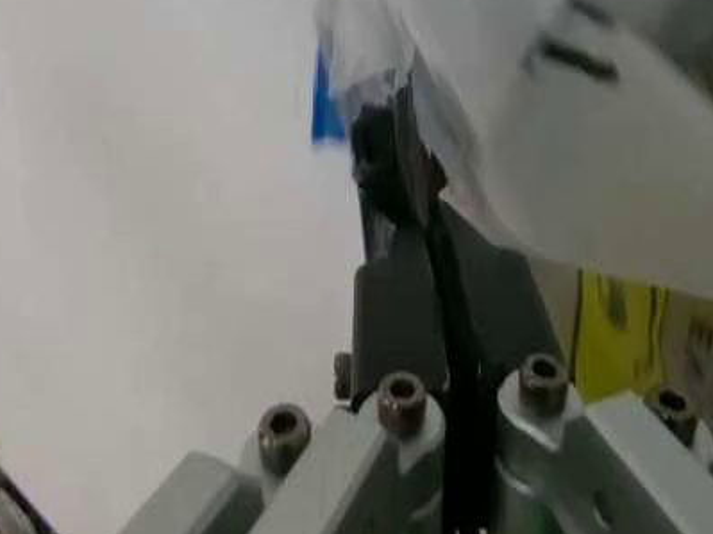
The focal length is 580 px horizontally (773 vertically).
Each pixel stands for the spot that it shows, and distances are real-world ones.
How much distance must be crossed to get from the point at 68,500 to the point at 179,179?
1.519 ft

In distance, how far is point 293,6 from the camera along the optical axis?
0.34m

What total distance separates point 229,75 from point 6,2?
0.641 feet

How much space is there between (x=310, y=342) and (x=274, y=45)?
177mm

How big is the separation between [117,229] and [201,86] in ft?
0.50

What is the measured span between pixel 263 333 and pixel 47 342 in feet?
0.92

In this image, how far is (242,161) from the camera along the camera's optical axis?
1.344ft

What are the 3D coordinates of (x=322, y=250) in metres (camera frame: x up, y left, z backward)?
(0.009, 0.025, -0.415)

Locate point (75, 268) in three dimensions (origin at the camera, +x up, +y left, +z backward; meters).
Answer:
(-0.001, 0.259, -0.537)

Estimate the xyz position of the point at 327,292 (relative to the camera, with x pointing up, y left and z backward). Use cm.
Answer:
(-1.3, 2.2, -42.8)

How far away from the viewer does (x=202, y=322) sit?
49.7 centimetres

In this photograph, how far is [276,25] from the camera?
1.165ft

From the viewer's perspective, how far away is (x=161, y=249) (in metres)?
0.48

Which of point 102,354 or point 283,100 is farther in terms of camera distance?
point 102,354

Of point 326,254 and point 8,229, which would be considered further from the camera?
point 8,229

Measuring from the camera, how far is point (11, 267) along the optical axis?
1.895 ft

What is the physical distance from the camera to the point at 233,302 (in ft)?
1.55

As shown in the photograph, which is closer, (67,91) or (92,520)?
(67,91)

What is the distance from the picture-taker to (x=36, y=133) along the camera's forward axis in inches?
18.95

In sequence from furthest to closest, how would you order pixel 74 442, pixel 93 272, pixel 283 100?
pixel 74 442, pixel 93 272, pixel 283 100

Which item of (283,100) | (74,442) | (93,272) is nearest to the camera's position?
(283,100)

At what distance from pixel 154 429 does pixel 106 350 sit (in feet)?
0.25

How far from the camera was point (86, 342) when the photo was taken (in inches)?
22.85
